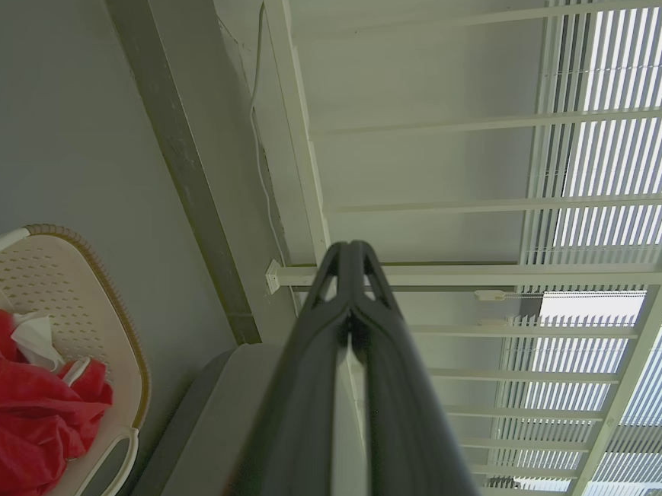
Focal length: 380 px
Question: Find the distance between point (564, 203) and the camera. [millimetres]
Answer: 785

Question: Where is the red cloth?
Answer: In the basket

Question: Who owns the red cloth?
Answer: Can't tell from the photo

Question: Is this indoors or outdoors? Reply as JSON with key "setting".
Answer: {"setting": "indoors"}

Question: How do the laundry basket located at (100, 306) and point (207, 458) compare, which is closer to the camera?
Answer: laundry basket located at (100, 306)

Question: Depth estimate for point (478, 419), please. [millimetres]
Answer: 1294

